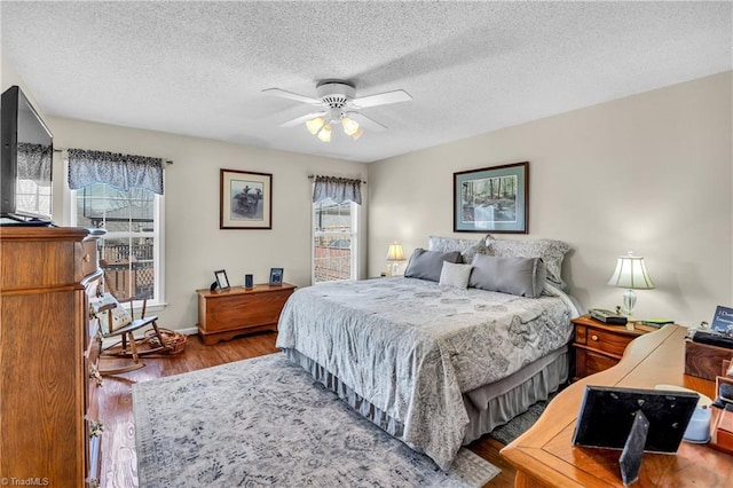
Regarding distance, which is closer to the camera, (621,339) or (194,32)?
(194,32)

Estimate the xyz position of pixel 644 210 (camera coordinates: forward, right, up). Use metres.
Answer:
(2.84, 2.29, 0.28)

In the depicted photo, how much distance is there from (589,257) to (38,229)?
12.3ft

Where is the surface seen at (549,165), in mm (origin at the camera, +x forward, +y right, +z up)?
(3469, 1845, 793)

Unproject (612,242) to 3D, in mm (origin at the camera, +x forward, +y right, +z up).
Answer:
(3029, 2167, 15)

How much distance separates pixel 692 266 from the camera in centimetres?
260

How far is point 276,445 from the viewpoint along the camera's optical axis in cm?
212

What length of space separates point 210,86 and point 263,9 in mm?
1175

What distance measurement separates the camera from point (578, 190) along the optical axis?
3.25 metres

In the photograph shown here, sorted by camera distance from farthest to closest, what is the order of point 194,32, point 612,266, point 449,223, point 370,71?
1. point 449,223
2. point 612,266
3. point 370,71
4. point 194,32

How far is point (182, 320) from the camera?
424 centimetres

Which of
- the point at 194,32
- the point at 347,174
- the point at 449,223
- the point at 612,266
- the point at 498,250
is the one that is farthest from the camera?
the point at 347,174

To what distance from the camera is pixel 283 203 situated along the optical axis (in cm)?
498

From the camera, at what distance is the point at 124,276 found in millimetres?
3936

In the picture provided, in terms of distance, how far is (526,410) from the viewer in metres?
2.52

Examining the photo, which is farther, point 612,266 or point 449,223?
point 449,223

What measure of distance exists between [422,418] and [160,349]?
2982mm

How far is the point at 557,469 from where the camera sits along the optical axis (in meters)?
0.78

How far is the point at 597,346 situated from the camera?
2678 millimetres

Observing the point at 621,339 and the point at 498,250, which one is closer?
the point at 621,339

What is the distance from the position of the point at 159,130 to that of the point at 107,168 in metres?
0.70

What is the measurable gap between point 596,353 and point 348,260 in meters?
3.78

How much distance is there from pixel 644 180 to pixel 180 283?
487cm
